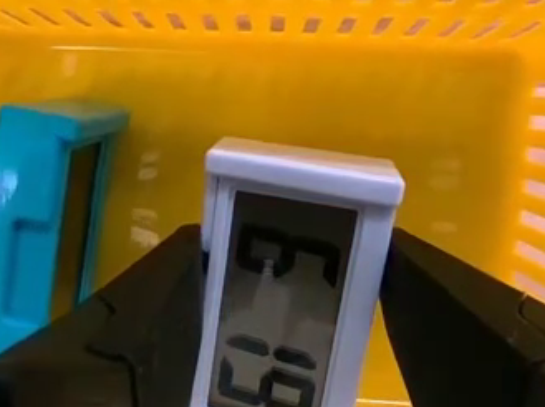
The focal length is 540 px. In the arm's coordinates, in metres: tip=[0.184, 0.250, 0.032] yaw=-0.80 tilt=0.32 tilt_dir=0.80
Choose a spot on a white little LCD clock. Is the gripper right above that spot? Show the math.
White little LCD clock: pixel (295, 300)
Where the gripper would land: (290, 260)
Offset right in the picture ≈ -0.001 m
Offset up in the picture ≈ -0.005 m
Picture right, in the arm's axes = (cos(yaw), sin(yaw)) = (cos(-0.80), sin(-0.80)) = (0.697, -0.717)
Picture up, in the arm's axes = (-sin(yaw), cos(yaw)) = (0.717, 0.697)
Move = offset right · picture right + offset up · picture up = -0.001 · (0.697, -0.717) + (-0.005) · (0.717, 0.697) = (-0.004, -0.003) m
Target = tip + move = (0.184, 0.250) + (-0.004, -0.003) = (0.180, 0.247) m
Distance to move = √((-0.004)² + (-0.003)²) = 0.005 m
Lined up (within 0.02 m)? 0.005 < 0.02, so yes
